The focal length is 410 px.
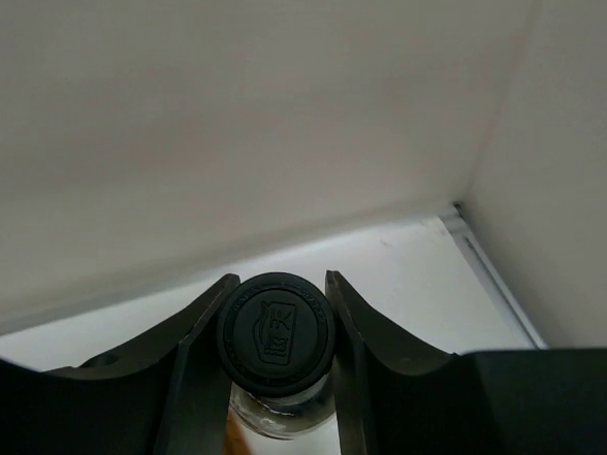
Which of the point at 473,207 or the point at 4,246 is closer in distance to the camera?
the point at 4,246

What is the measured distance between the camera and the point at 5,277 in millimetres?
574

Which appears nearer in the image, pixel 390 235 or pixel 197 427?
pixel 197 427

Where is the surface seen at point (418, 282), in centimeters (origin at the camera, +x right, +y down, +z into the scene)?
(18.0, 8.6, 63.7)

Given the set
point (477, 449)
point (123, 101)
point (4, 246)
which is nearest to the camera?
point (477, 449)

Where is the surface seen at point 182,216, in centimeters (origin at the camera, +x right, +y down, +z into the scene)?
(-17.4, -1.6, 57.9)

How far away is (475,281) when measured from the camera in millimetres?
631

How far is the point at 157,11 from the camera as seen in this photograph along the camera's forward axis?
0.357m

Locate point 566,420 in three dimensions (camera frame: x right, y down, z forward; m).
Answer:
(0.020, 0.014, 0.030)

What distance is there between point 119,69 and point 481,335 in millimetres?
563

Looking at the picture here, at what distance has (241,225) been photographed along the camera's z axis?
0.636m

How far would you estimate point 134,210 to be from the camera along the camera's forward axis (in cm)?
54.4

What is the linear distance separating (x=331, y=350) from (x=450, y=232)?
0.645m

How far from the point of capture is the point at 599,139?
43.2 cm

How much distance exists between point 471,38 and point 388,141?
16.2 cm

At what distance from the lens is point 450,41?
46.9 cm

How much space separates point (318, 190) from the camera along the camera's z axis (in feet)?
2.039

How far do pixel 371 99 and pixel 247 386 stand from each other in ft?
1.527

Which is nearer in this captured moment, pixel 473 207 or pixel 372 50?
pixel 372 50

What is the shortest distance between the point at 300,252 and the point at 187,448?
0.609 m

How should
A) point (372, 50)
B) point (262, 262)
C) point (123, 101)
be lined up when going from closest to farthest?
1. point (123, 101)
2. point (372, 50)
3. point (262, 262)

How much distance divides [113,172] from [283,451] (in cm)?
40.2

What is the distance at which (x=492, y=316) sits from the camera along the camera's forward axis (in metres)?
0.595
